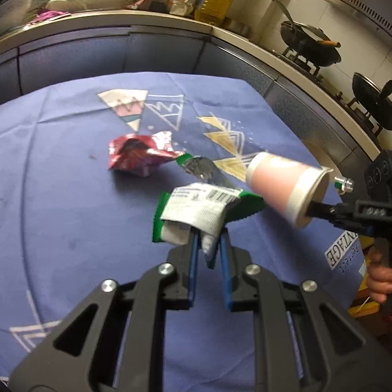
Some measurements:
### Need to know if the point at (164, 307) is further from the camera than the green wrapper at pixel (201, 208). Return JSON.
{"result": false}

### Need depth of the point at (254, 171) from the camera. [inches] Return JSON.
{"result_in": 8.0}

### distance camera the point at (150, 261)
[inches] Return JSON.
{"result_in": 6.5}

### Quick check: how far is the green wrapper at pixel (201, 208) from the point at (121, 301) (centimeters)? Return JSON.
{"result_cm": 7.1}

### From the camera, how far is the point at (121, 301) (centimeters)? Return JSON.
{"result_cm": 6.4}

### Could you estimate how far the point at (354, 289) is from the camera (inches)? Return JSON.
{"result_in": 8.8}

